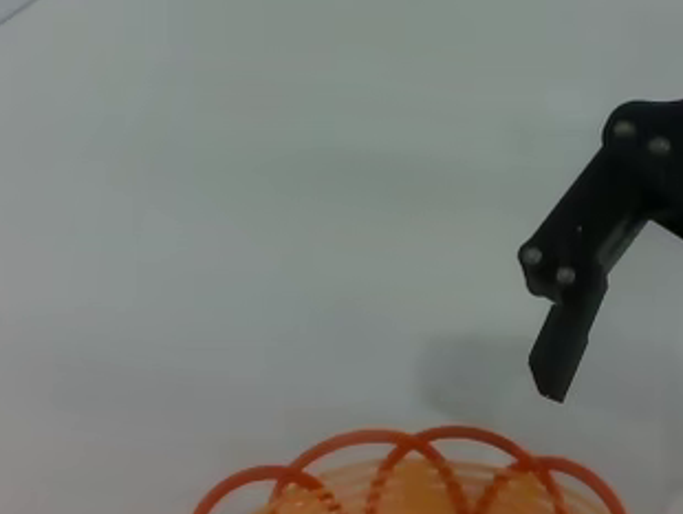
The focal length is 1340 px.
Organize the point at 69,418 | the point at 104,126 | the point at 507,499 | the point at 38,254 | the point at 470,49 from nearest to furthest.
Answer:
the point at 507,499, the point at 69,418, the point at 38,254, the point at 104,126, the point at 470,49

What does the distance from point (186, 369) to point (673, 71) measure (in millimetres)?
387

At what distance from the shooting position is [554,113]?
70.0 centimetres

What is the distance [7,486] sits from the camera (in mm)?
438

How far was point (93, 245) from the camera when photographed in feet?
1.85

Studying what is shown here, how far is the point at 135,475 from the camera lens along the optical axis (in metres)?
0.45

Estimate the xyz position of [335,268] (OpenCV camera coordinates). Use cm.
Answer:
(-0.2, 0.5, 55.9)

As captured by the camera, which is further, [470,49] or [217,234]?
[470,49]

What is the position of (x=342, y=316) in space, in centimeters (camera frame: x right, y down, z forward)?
(0.0, 2.3, 52.9)

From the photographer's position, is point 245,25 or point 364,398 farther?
point 245,25

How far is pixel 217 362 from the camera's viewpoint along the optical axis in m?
0.50

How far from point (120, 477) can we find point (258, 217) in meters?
0.18

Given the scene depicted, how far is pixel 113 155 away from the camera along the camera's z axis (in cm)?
63.6

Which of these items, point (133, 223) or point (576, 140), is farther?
point (576, 140)

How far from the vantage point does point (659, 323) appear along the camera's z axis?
21.19 inches

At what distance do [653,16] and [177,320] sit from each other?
0.44m

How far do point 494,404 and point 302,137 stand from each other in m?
0.22

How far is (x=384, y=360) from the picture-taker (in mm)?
506

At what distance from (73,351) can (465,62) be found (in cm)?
33.6

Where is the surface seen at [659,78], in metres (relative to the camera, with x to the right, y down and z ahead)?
(0.177, -0.100, 0.746)

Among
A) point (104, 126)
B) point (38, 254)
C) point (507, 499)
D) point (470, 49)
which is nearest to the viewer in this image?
point (507, 499)

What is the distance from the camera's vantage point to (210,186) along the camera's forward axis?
2.011ft

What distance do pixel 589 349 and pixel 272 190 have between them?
0.561 feet
